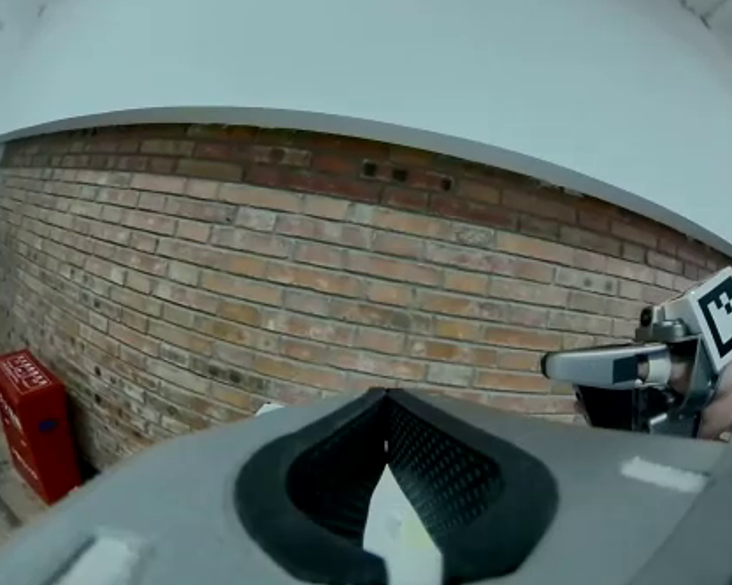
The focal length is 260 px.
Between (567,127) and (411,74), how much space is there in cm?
37.5

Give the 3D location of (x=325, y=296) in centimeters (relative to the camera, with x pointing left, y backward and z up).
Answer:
(9.7, -63.2, -0.9)

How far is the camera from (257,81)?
0.462 metres

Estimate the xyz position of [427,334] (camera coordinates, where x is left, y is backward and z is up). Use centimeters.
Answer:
(-14.7, -62.8, -10.3)

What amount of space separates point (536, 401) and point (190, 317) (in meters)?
0.963

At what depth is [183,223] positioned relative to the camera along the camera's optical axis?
639 millimetres

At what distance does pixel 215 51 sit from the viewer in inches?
18.06

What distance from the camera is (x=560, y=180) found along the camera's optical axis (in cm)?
51.0

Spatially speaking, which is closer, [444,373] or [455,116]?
[455,116]

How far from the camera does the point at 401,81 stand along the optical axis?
0.450 meters

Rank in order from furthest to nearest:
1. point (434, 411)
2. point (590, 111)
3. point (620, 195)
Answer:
point (620, 195) > point (590, 111) > point (434, 411)

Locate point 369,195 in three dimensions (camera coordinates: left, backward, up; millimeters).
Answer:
(-7, -610, 233)

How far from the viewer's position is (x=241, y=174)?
24.44 inches

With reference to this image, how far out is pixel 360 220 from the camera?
616 millimetres

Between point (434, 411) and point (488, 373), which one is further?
point (488, 373)

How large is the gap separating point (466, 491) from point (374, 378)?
60.0cm

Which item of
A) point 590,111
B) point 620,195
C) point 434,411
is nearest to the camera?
point 434,411

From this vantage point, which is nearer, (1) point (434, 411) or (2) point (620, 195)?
(1) point (434, 411)

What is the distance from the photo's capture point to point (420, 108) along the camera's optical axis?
1.486ft

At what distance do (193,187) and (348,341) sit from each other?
1.949 ft

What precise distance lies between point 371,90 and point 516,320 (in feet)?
2.090

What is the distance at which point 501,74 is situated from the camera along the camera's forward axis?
0.435 m

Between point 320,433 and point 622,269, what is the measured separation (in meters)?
0.928
